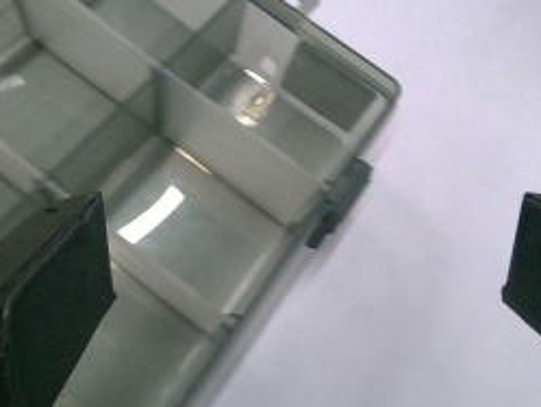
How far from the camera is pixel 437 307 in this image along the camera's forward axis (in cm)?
18.5

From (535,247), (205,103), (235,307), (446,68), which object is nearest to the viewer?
(535,247)

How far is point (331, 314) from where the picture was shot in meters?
0.17

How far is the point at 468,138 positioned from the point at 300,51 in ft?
0.31

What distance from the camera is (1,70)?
0.17 meters

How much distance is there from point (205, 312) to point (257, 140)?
5.2 cm

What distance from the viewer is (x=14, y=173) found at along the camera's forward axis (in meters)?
0.14

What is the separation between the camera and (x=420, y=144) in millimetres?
209

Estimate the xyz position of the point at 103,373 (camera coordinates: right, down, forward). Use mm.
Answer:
(-54, 55, 150)

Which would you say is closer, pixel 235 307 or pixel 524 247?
pixel 524 247

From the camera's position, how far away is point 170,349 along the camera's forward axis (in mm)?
156

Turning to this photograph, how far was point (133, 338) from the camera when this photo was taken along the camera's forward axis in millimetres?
155

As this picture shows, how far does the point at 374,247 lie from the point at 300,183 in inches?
2.22

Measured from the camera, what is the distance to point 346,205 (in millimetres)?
152

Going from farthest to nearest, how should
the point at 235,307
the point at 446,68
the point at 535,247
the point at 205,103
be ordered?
the point at 446,68
the point at 235,307
the point at 205,103
the point at 535,247

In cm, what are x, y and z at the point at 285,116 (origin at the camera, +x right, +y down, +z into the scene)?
(0.6, -3.6, 19.6)

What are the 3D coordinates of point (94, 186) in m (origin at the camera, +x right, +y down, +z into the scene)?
(-0.061, -0.006, 0.161)

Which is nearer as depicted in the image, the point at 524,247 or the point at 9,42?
the point at 524,247

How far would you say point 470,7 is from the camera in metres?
0.25

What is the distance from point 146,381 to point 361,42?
0.17m

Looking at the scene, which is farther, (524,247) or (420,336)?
(420,336)

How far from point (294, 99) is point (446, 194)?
0.08 m

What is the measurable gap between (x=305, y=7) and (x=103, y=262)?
125mm
